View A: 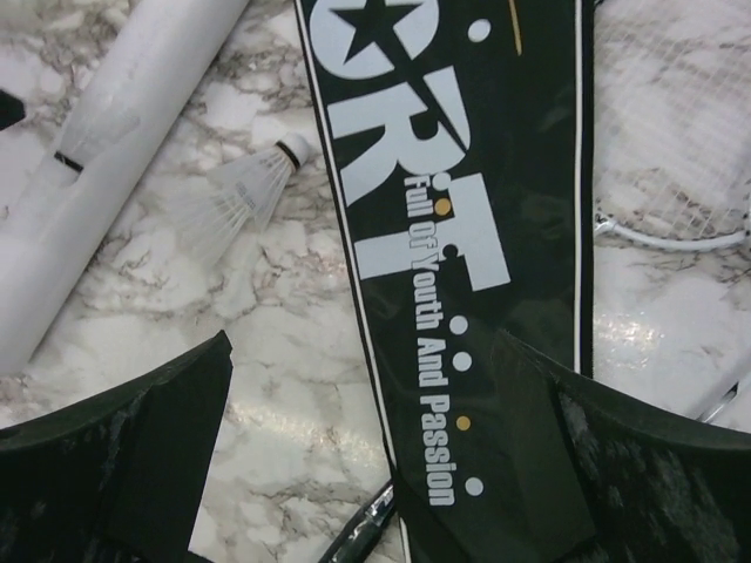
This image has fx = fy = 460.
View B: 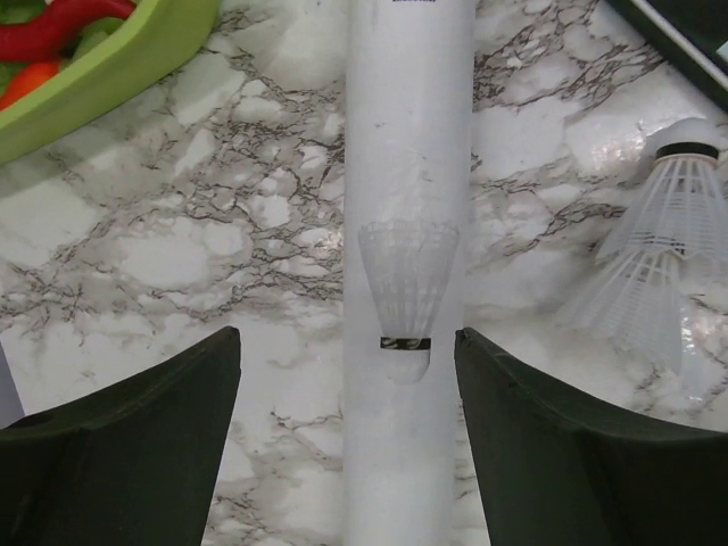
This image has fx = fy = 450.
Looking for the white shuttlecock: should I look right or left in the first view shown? left
